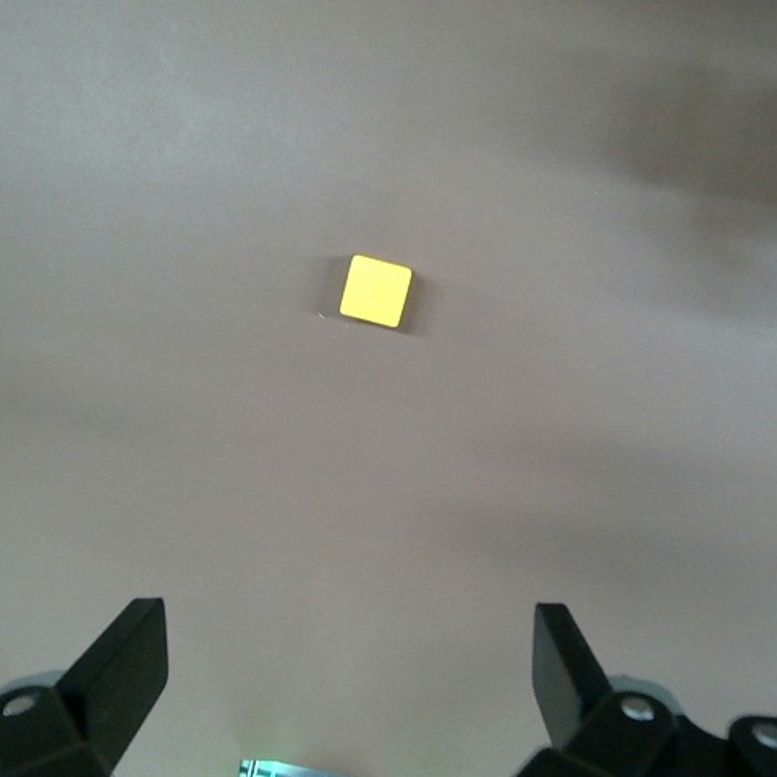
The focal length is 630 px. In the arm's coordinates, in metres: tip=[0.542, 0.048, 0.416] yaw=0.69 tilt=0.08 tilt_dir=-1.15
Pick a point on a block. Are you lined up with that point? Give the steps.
Block: at (374, 292)
Where the gripper would land: (390, 369)
Gap right in the picture ≈ -0.011 m
Gap up in the picture ≈ 0.073 m
Picture right, in the arm's axes = (cos(yaw), sin(yaw)) = (cos(0.69), sin(0.69)) = (0.771, 0.637)
Picture up, in the arm's axes = (-sin(yaw), cos(yaw)) = (-0.637, 0.771)
Move = gap right · picture right + gap up · picture up = -0.011 · (0.771, 0.637) + 0.073 · (-0.637, 0.771) = (-0.055, 0.049) m
Goal = tip + move = (0.542, 0.048) + (-0.055, 0.049) = (0.487, 0.097) m
Length of the move = √((-0.055)² + 0.049²) = 0.074 m
Lined up (within 0.02 m)? 0.074 ≥ 0.02, so no
